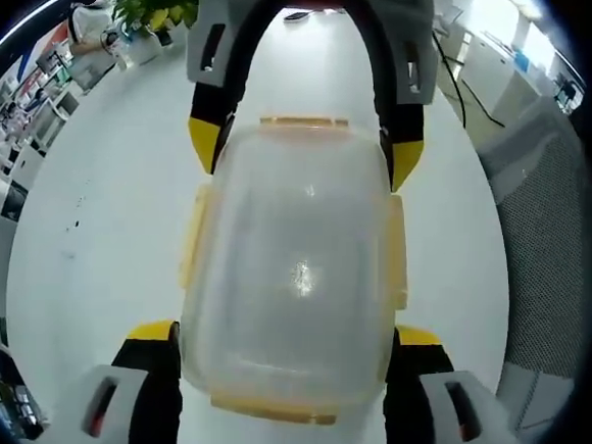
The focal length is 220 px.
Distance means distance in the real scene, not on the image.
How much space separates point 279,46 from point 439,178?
41.0 centimetres

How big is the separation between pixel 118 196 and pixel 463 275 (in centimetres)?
42.2

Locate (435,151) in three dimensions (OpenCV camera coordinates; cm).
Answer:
(17.5, -8.8, 22.0)

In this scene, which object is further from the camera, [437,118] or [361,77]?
[361,77]

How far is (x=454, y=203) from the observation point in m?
0.192

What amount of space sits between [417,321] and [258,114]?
0.289 metres

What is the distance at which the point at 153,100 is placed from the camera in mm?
309

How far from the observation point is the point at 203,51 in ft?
0.240

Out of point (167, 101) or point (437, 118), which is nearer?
point (437, 118)

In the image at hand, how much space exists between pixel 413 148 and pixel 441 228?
11.9 centimetres

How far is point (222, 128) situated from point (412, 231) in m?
0.180

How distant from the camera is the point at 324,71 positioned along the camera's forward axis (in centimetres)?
29.3

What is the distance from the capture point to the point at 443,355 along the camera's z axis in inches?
2.47

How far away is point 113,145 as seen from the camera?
0.270 meters

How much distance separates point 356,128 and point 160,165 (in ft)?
0.818

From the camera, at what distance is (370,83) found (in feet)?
0.909

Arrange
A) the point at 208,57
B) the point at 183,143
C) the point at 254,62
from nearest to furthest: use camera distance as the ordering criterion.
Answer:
1. the point at 208,57
2. the point at 183,143
3. the point at 254,62

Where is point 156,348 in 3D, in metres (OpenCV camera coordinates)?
(-0.057, 0.052, 0.064)

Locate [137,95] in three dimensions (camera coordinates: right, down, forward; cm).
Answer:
(-36.8, -30.1, 33.8)

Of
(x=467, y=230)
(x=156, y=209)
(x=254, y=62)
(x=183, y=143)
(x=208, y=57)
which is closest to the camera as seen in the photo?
(x=208, y=57)

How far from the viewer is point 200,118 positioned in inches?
4.16

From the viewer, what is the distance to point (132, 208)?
21.1cm

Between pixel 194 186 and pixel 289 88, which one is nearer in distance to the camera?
pixel 194 186
